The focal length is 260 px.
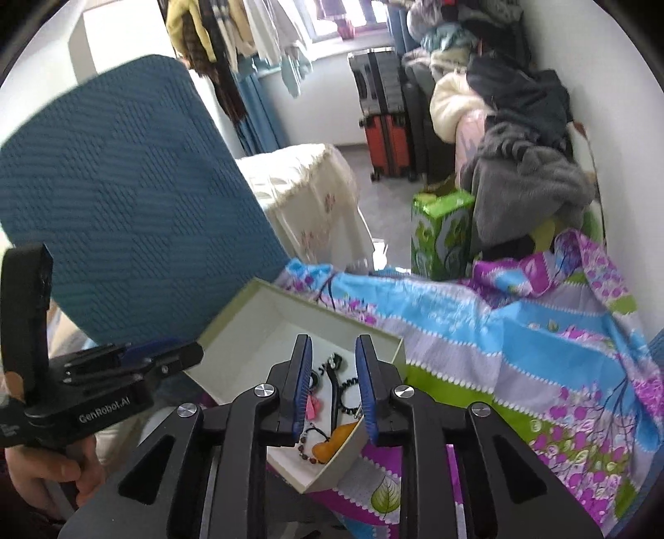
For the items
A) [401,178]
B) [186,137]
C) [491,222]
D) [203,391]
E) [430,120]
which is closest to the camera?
[186,137]

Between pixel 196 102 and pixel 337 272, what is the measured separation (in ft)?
1.307

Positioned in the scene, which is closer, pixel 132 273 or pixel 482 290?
pixel 132 273

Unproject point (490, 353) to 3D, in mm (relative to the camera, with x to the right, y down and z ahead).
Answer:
(212, 101, 277)

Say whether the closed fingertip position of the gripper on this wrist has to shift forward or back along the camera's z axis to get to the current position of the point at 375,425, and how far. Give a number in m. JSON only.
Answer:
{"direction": "back", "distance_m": 0.059}

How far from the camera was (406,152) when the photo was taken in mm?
1329

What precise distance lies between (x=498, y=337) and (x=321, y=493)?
30.9 centimetres

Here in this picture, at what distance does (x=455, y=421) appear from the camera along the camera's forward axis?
0.066 meters

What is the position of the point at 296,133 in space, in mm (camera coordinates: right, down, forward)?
(-315, -1366, 2144)

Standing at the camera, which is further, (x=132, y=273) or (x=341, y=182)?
(x=341, y=182)

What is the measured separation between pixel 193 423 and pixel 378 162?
1636 millimetres

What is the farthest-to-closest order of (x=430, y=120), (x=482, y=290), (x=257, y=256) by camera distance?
(x=430, y=120), (x=482, y=290), (x=257, y=256)

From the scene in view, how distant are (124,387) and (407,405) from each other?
12.9cm

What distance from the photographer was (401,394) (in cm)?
7.7

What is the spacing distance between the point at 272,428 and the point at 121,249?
30.4 cm

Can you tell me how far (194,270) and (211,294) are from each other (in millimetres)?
49

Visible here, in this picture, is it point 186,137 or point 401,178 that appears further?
point 401,178

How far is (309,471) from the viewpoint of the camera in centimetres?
25.2

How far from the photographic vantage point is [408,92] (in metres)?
1.015

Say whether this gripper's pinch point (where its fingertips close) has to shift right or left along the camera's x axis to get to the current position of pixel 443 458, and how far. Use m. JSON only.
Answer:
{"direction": "right", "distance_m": 0.029}

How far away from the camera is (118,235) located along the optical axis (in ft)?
0.759

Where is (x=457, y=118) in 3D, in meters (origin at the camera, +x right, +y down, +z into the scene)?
(0.488, -0.605, 0.746)

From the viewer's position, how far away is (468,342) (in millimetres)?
304

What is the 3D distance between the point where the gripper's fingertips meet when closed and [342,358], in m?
0.243

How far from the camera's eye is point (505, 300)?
0.487 meters

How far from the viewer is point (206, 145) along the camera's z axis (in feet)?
1.039

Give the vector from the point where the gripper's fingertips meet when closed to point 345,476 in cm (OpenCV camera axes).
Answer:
(1.7, 20.6, 11.0)
